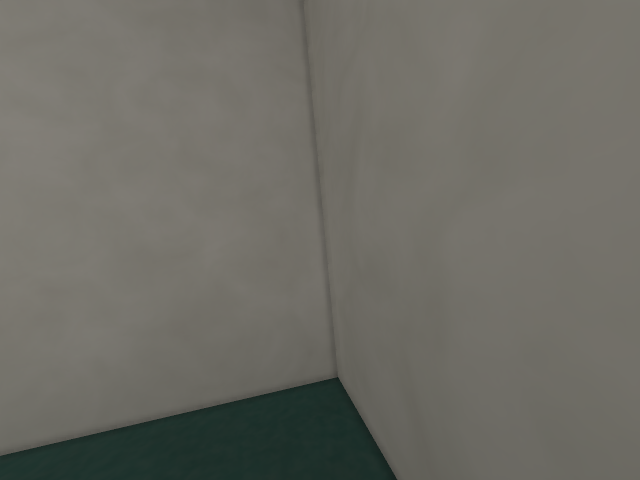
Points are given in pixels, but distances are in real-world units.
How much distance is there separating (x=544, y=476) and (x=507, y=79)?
55.6 centimetres

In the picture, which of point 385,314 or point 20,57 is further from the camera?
point 20,57

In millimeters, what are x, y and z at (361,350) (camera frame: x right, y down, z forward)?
(170, 453, 956)

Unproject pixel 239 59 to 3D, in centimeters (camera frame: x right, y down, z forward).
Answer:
(-44.8, -100.4, 129.5)

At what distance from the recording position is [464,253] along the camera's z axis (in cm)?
42.2

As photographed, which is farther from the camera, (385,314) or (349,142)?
(349,142)

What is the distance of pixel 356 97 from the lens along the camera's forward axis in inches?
31.53

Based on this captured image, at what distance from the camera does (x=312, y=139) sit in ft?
4.507

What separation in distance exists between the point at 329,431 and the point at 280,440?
0.659 feet

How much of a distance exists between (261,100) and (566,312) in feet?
4.894

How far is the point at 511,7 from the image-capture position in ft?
1.030

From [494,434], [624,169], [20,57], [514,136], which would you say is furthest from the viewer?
[20,57]

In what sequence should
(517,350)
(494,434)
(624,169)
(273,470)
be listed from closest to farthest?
(624,169) → (517,350) → (494,434) → (273,470)

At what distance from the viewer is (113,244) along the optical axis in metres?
1.122

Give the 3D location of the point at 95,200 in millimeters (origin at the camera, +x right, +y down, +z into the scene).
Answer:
(-1072, -189, 1112)

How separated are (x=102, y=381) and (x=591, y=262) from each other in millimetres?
1683

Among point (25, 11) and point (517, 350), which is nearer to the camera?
point (517, 350)

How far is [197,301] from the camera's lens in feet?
3.925

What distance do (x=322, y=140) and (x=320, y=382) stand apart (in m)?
1.338

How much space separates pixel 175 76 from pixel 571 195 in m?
1.623

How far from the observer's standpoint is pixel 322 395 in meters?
1.197

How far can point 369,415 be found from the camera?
931 millimetres

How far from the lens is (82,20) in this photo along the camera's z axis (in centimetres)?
113.1
